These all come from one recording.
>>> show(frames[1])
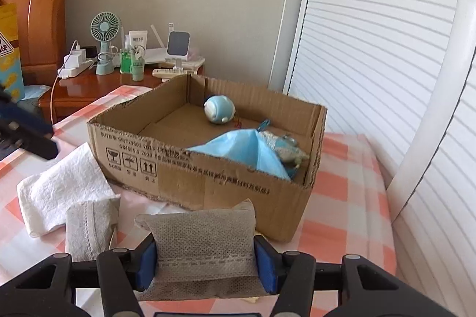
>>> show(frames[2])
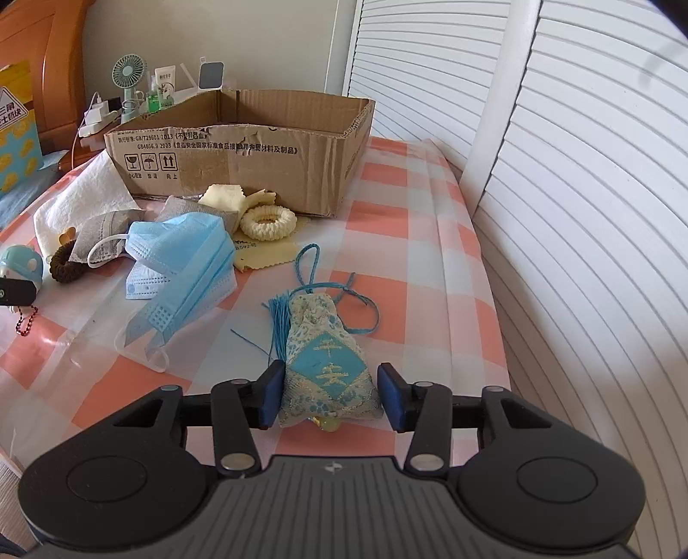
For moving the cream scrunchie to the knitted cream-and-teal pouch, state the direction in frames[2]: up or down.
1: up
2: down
2
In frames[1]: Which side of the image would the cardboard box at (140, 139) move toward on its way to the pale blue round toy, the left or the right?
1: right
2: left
1
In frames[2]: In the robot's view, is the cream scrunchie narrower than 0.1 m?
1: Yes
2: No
1
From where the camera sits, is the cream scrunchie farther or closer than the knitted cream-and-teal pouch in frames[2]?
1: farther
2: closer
1
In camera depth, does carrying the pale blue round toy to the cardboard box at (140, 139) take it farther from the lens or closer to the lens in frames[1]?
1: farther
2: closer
2
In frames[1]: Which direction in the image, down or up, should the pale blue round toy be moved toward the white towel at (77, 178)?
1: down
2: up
1
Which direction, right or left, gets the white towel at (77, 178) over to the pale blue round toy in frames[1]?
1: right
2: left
1
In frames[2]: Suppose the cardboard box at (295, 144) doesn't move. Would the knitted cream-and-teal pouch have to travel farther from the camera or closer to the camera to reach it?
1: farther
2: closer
1
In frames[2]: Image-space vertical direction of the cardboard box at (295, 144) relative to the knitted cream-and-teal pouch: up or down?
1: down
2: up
2
